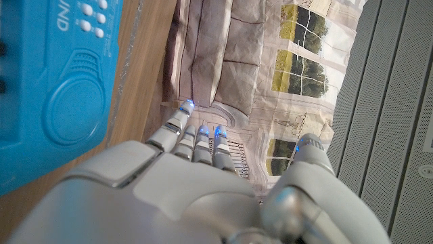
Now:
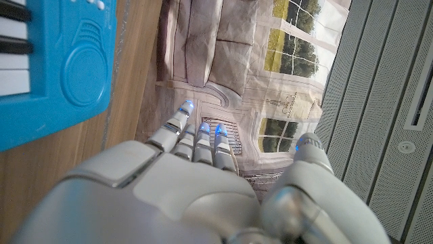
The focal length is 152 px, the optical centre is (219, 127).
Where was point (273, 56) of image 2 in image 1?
[281, 76]
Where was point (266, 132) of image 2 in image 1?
[274, 154]
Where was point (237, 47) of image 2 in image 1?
[244, 67]
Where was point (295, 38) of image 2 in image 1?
[303, 59]
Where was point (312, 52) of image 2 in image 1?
[321, 72]
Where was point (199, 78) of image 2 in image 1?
[205, 98]
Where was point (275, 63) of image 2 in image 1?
[283, 83]
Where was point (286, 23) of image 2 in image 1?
[293, 44]
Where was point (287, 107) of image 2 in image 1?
[296, 128]
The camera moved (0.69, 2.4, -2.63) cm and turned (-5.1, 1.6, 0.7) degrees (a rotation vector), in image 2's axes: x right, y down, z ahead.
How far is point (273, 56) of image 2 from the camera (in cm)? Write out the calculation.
Same point in image 1: (281, 76)
Lens distortion: small, but non-square pixels can throw off triangulation
Depth by eye: about 61.3 cm
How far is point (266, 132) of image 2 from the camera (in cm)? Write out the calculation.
Same point in image 1: (274, 154)
Lens distortion: small
Corrected for the turn = (274, 154) rotated by (5.1, -1.6, -0.7) degrees = (269, 139)
Shift in y = 139 - 132 = 7 px, too small to triangulate
Depth by eye: about 72.4 cm
